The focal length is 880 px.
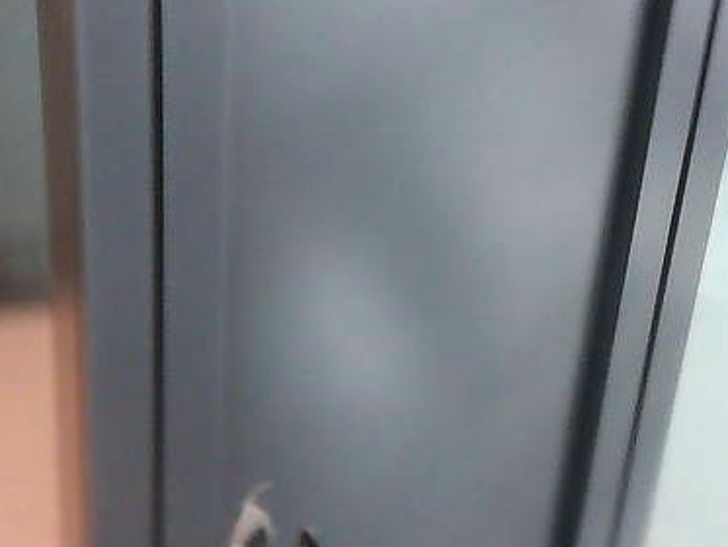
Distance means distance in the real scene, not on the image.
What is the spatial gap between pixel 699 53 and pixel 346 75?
0.19 m

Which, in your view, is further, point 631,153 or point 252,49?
point 631,153

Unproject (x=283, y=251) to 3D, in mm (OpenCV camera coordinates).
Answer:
(-32, -9, 356)

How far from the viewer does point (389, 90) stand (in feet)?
1.16

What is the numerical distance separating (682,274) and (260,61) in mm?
270

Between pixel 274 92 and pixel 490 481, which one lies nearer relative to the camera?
pixel 274 92

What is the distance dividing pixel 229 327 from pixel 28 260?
7.792ft

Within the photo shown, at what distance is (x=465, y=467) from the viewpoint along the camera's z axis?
45.8cm

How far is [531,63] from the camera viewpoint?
1.262ft

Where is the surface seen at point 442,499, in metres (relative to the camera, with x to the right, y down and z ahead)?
(0.040, 0.114, 0.458)

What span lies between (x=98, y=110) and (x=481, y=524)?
30.4 centimetres

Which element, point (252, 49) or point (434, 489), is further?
point (434, 489)

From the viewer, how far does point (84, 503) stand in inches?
13.90

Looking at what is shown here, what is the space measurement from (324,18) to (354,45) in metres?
0.02

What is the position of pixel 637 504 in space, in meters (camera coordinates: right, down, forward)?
(0.157, 0.133, 0.523)

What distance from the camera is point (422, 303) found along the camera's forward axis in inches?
15.92

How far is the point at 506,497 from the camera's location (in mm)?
483

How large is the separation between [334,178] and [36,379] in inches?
78.31

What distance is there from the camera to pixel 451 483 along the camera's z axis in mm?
457

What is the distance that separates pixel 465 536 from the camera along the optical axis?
477mm

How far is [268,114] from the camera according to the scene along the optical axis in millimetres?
333
